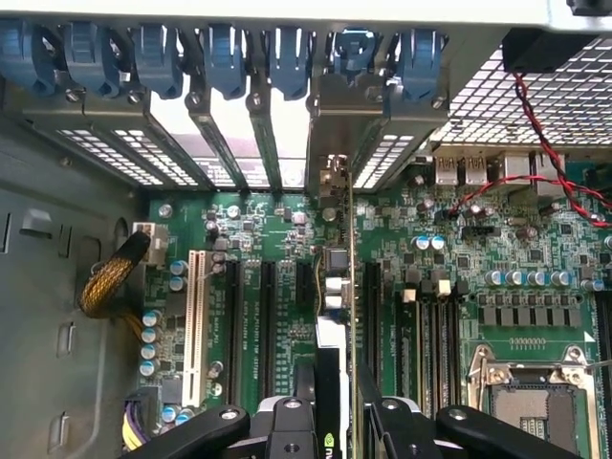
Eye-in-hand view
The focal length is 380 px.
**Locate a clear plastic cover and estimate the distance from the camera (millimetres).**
No clear plastic cover visible.

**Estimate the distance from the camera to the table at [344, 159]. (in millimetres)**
Not in the image.

**Give the pixel coordinates of the motherboard.**
[267, 229]

